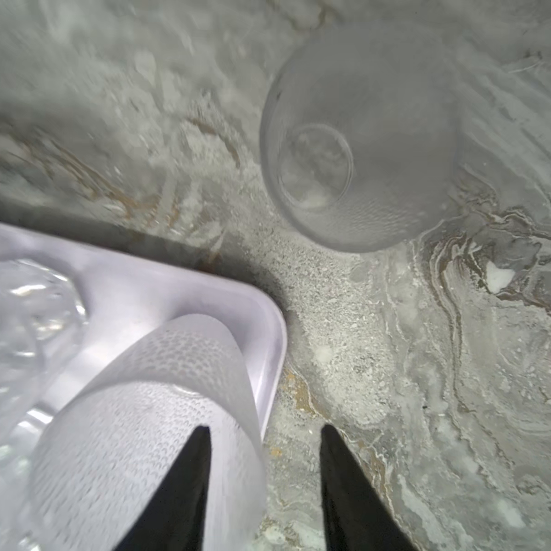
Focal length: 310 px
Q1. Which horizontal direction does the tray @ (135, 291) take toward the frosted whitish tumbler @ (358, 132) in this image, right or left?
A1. Right.

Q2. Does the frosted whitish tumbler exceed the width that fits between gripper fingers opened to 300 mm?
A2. No.

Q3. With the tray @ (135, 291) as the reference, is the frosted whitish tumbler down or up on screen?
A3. Up.

